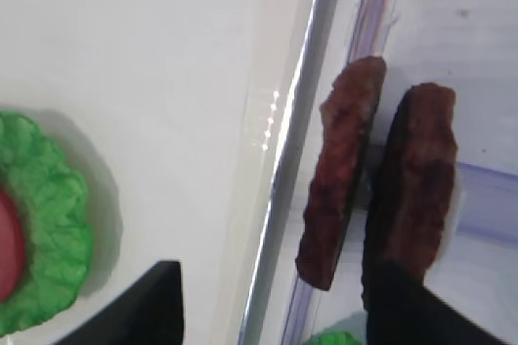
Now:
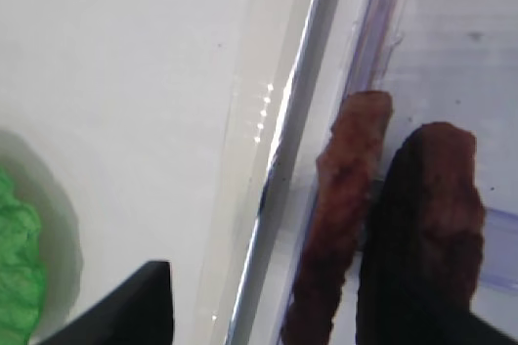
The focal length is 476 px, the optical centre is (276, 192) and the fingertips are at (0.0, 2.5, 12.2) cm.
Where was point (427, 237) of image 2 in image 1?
[408, 168]
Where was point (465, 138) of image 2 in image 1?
[445, 92]
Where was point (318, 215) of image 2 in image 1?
[322, 151]
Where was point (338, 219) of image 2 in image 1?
[338, 152]
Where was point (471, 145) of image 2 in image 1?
[450, 97]
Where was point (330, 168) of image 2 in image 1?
[331, 111]
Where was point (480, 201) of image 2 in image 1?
[454, 140]
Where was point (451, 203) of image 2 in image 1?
[428, 140]
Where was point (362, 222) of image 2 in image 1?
[359, 161]
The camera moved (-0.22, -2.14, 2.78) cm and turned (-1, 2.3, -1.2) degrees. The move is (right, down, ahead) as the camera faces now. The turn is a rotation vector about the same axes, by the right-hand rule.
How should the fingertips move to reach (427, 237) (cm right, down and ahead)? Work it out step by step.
Same point in image 1: (408, 168)
Lens distortion: small
Without the rotation = (408, 168) rotated by (1, -2.3, 1.2) degrees = (388, 162)
Disparity in y = 162 − 237 = -75 px
Pixels from centre = 162 − 192 = -30 px
Depth = (focal length × move down − pixels from centre × move ahead) ÷ disparity = (476 × (-2.14) − (-30) × 2.78) ÷ (-75) = (-1018.64 − (-83.4)) ÷ (-75) = -935.24 ÷ (-75) = 12.5 cm
Right of the camera = (x − centre x) × depth ÷ focal length = (427 − 276) × 12.5 ÷ 476 = 4.0 cm
Down from the camera = (y − centre y) × depth ÷ focal length = (237 − 192) × 12.5 ÷ 476 = 1.2 cm
Offset = (right, down, depth) − fingertips = (4.0, 1.2, 12.5) − (0.0, 2.5, 12.2) = (4.0, -1.3, 0.3) cm
Would the fingertips close on that exact spot? maybe
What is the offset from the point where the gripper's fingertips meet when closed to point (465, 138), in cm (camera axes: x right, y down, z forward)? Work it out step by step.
Same point in image 1: (445, 92)
Lens distortion: small
Without the rotation = (445, 92) rotated by (1, -2.3, 1.2) degrees = (426, 88)
Disparity in y = 88 − 138 = -50 px
Pixels from centre = 88 − 192 = -104 px
Depth = (focal length × move down − pixels from centre × move ahead) ÷ disparity = (476 × (-2.14) − (-104) × 2.78) ÷ (-50) = (-1018.64 − (-289.12)) ÷ (-50) = -729.52 ÷ (-50) = 14.6 cm
Right of the camera = (x − centre x) × depth ÷ focal length = (465 − 276) × 14.6 ÷ 476 = 5.8 cm
Down from the camera = (y − centre y) × depth ÷ focal length = (138 − 192) × 14.6 ÷ 476 = -1.7 cm
Offset = (right, down, depth) − fingertips = (5.8, -1.7, 14.6) − (0.0, 2.5, 12.2) = (5.8, -4.2, 2.4) cm
Would the fingertips close on that exact spot? no
